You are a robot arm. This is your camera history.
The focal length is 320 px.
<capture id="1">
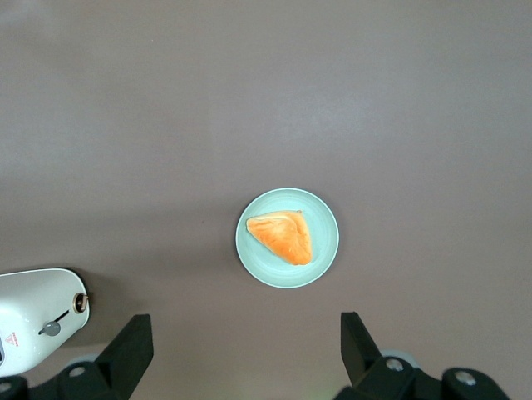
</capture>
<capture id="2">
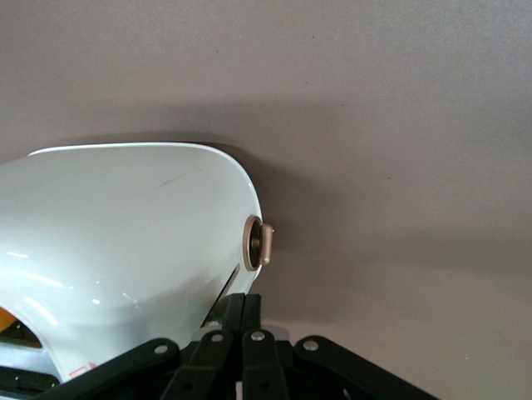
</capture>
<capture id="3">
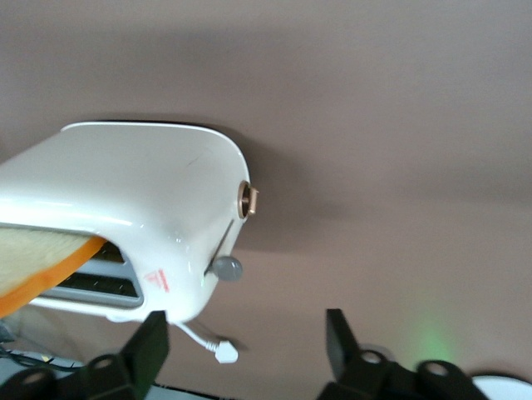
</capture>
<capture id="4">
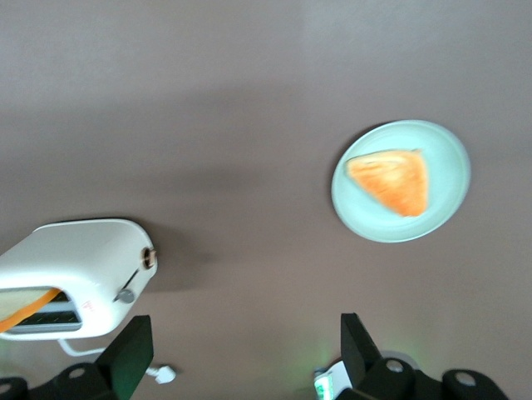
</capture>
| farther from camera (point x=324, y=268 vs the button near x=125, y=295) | point x=324, y=268 |
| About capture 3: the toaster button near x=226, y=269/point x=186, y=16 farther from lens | point x=186, y=16 |
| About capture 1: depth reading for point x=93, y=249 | 65.2 centimeters |
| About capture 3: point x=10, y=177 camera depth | 23.7 centimeters |
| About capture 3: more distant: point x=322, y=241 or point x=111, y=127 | point x=322, y=241 |
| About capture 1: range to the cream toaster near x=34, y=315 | 51.8 centimeters |
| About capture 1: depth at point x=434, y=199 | 65.1 centimeters |
